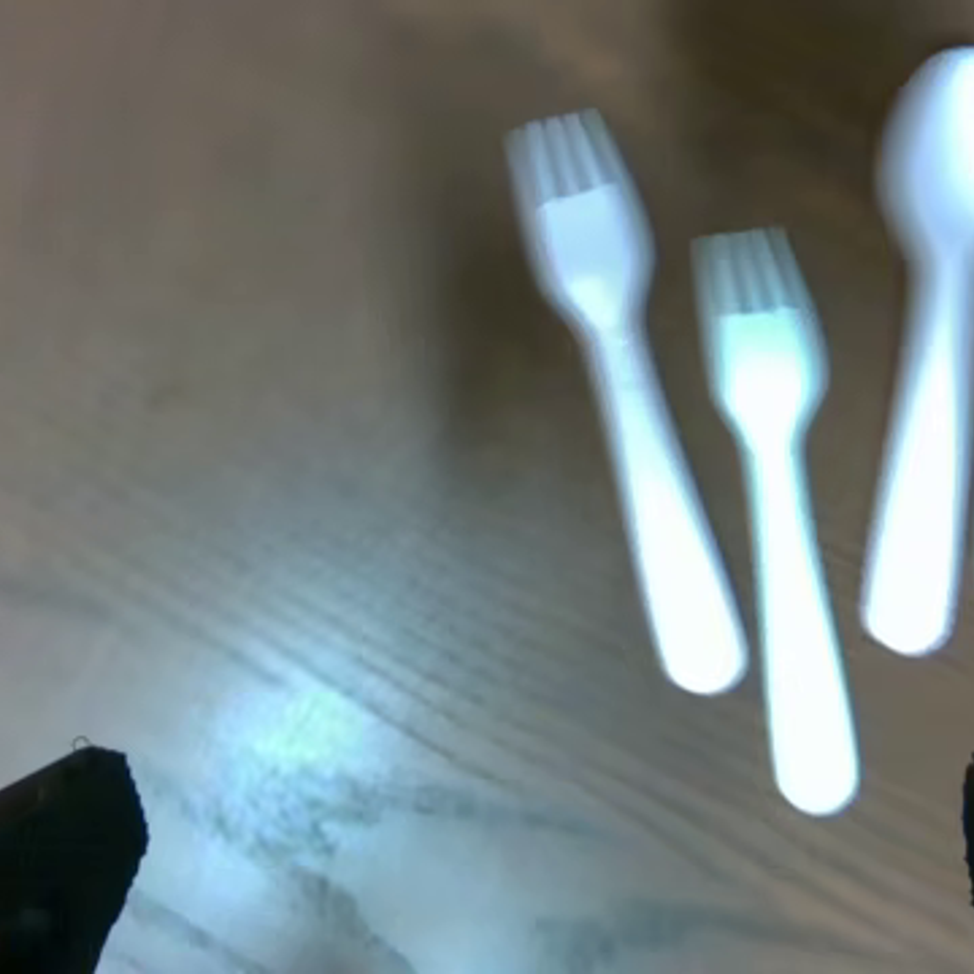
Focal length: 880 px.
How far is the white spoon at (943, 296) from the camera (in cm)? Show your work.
Real size ≈ 16.4 cm
Opposite edges: (908, 654), (968, 50)
Size in pixels = √((968 − 908)² + (654 − 50)²) = 607 px
Distance = focal length × real size / size in pixels = 880 × 16.4 / 607 = 23.8 cm
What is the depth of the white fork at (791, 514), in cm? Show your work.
Real size ≈ 16.3 cm
Opposite edges: (746, 234), (839, 808)
Size in pixels = √((839 − 746)² + (808 − 234)²) = 581 px
Distance = focal length × real size / size in pixels = 880 × 16.3 / 581 = 24.7 cm
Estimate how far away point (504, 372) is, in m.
0.237
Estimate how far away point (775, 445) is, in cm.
24.1
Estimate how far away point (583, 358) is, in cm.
23.8
